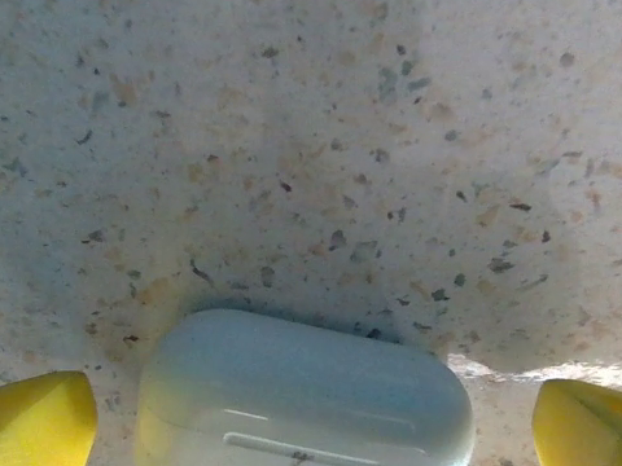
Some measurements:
In camera coordinates, the spot at 481,93 has a depth of 3.2 inches.
The estimated depth of the charging case at 306,388 from the camera is 3.2 inches.
As the crow flies, the spot at 493,117 to the charging case at 306,388 is 2.1 inches.
The depth of the spot at 412,187 is 3.5 inches.
The z-distance from the camera to the spot at 504,347 is 3.9 inches.
In the real scene, the spot at 504,347 and the spot at 481,93 are separated by 1.9 inches, point to point.
Going straight from the spot at 31,321 to the spot at 566,44 covers 4.3 inches.
